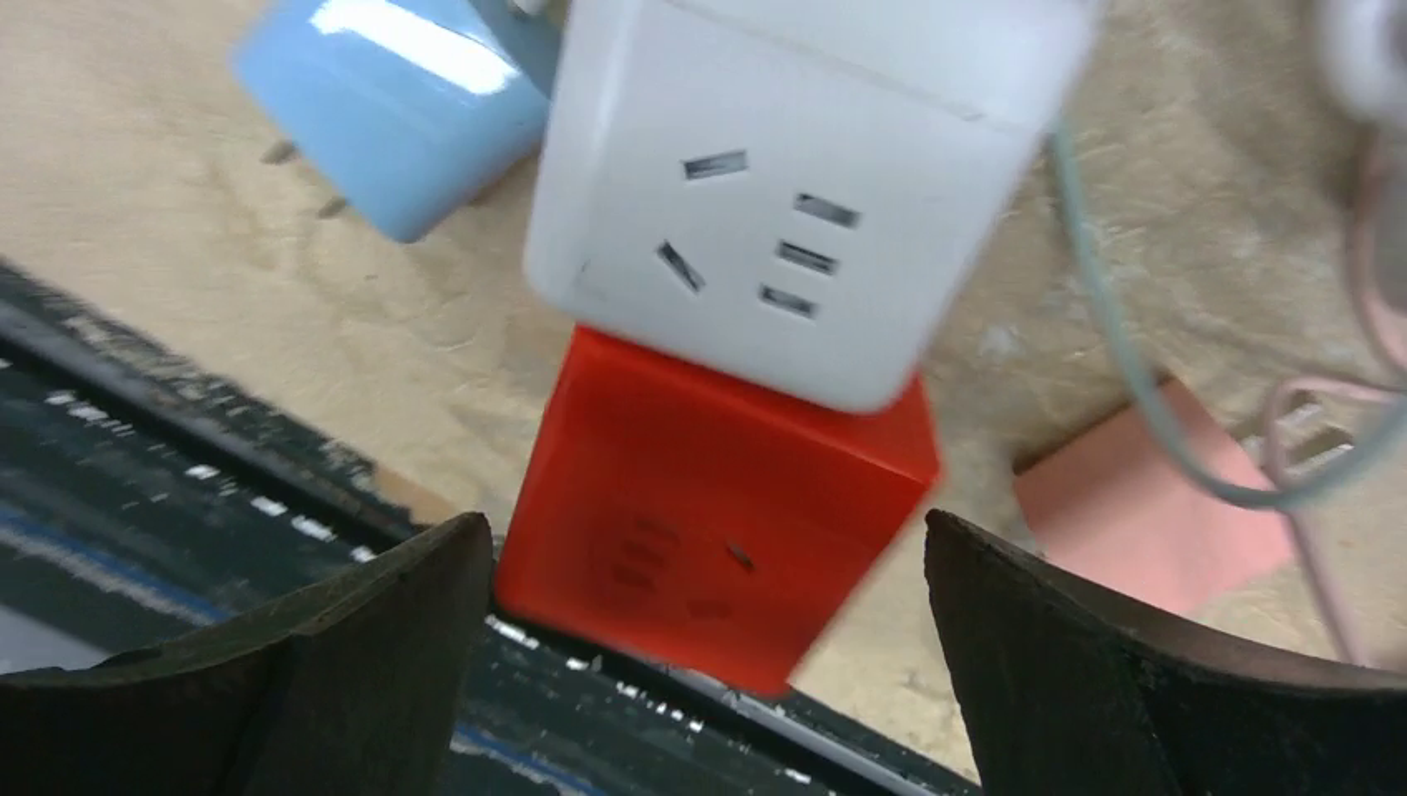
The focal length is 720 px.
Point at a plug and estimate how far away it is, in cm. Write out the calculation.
Location: (793, 140)
Edge pixels: (549, 127), (1003, 212)
Size in pixels = √((1003 − 549)² + (212 − 127)²) = 462 px
Physical size ≈ 5.5 cm
Distance = focal length × physical size ÷ size in pixels = 720 × 5.5 ÷ 462 = 8.6 cm
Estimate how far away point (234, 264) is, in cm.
16.7
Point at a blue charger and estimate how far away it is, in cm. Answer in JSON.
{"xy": [402, 87], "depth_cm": 11.3}
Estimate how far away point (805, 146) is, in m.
0.08
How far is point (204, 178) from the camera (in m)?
0.16
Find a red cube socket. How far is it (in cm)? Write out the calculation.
Location: (720, 498)
Edge pixels: (537, 443), (882, 551)
Size in pixels = √((882 − 537)² + (551 − 443)²) = 362 px
Physical size ≈ 5.5 cm
Distance = focal length × physical size ÷ size in pixels = 720 × 5.5 ÷ 362 = 10.9 cm
